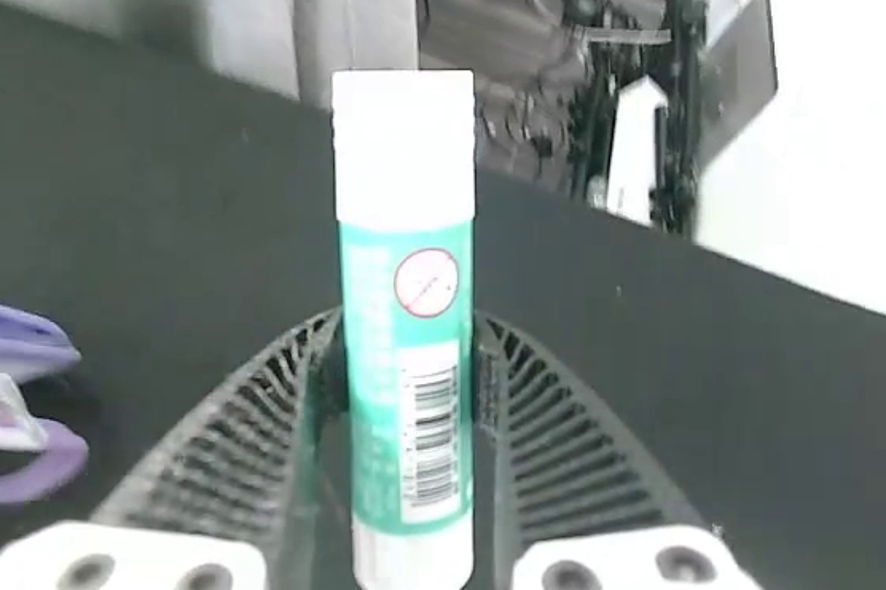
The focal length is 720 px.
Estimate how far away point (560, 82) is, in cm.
162.9
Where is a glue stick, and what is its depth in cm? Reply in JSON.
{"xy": [402, 123], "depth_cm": 11.3}
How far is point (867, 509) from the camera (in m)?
0.397
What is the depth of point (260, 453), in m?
0.096
